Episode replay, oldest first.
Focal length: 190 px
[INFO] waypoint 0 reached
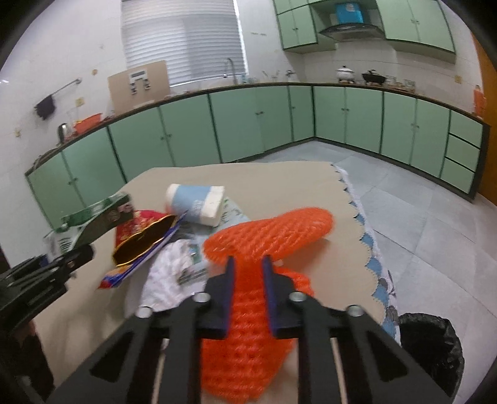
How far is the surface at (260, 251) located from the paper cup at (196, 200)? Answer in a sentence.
A string stretched from the surface at (260, 251) to the paper cup at (196, 200) would measure 0.4 feet.
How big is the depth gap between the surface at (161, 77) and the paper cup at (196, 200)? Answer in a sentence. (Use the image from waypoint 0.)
Taking the paper cup at (196, 200) as the reference, the surface at (161, 77) is farther away by 3.4 feet.
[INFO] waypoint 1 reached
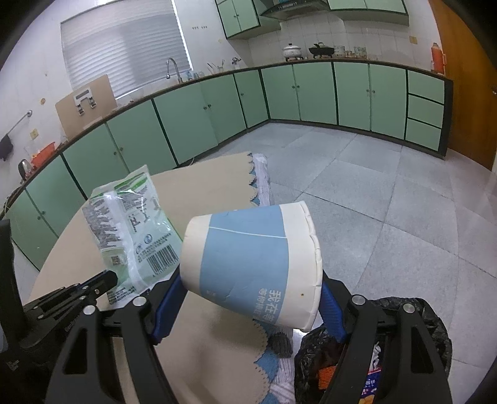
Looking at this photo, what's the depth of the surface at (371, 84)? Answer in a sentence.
The surface at (371, 84) has a depth from the camera of 3.8 feet.
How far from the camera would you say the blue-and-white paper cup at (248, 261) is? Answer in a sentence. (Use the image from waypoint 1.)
The blue-and-white paper cup at (248, 261) appears at a camera distance of 0.3 feet.
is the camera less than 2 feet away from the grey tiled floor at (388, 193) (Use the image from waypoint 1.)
no
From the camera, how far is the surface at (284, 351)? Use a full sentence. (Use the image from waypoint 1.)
The distance between the camera and the surface at (284, 351) comes out to 0.4 feet.
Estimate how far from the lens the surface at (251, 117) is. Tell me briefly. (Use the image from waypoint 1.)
The depth of the surface at (251, 117) is 6.8 feet.
